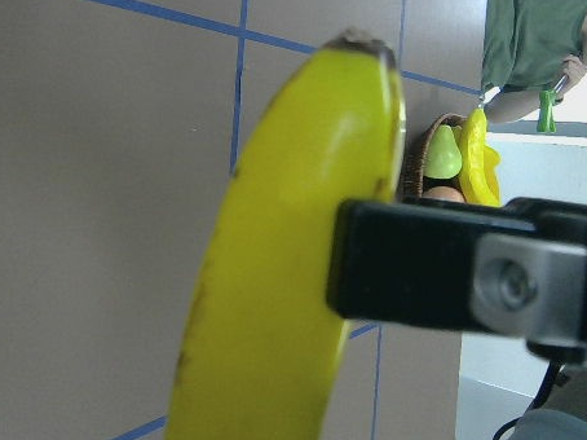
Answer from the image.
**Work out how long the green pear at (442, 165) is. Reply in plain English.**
From one end to the other, the green pear at (442, 165) is roughly 8.7 cm.

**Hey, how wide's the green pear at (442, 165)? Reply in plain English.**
The green pear at (442, 165) measures 5.4 cm across.

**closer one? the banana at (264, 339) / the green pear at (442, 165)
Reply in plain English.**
The banana at (264, 339) and the green pear at (442, 165) differ in depth, and the closer of them is the banana.

